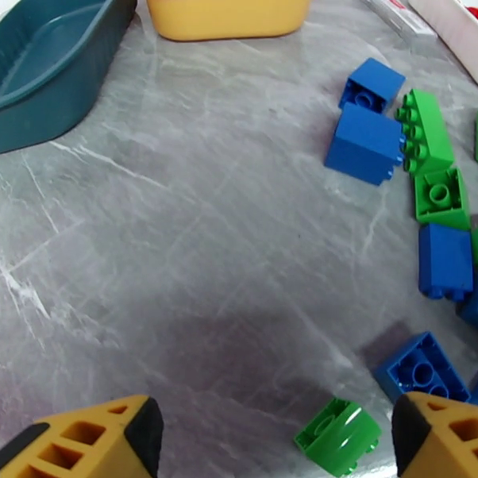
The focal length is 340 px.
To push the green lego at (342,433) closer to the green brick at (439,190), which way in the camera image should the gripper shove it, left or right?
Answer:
right
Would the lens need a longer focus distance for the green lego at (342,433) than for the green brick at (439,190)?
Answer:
no
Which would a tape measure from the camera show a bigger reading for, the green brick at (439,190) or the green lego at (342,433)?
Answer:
the green brick
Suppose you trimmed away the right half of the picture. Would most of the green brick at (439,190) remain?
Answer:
no
